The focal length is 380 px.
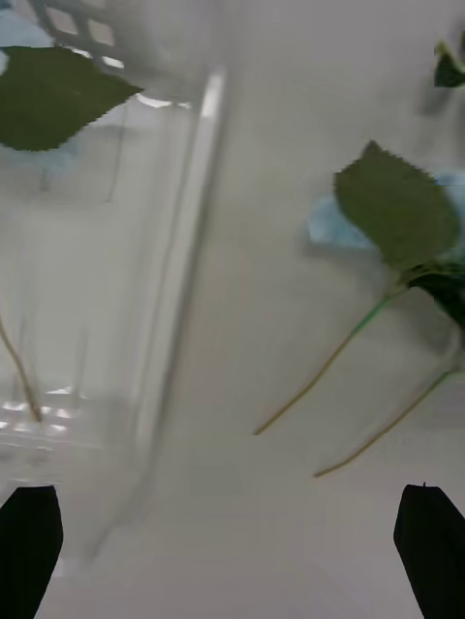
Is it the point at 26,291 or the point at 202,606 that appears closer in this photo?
the point at 26,291

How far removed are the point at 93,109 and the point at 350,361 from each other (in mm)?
306

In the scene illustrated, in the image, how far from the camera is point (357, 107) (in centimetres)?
31.5

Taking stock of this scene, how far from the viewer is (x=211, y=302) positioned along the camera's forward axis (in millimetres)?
332

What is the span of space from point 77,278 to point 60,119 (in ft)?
0.393

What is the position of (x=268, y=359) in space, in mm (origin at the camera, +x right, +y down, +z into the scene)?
(35, 46, 351)

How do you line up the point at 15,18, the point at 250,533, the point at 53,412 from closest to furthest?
the point at 15,18 → the point at 53,412 → the point at 250,533

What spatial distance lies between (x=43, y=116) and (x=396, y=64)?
0.932ft

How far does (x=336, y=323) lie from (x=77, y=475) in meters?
0.278

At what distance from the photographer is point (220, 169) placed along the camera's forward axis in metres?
0.311

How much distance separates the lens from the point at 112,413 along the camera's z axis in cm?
34.0

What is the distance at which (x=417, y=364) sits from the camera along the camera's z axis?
1.227ft

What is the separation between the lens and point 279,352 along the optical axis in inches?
13.81

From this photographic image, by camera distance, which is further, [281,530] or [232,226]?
[281,530]

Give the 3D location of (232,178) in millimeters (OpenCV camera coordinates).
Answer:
(2, -109, 313)

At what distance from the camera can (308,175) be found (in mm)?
321

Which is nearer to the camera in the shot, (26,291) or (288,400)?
(26,291)

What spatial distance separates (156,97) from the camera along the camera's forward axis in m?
0.292

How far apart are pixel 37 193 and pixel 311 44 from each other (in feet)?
0.813

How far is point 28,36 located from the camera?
10.38 inches

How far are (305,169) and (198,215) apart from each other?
0.099 meters

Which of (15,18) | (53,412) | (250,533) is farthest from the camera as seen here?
(250,533)

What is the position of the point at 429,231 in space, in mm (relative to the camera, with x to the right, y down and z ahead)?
(138, -54, 262)
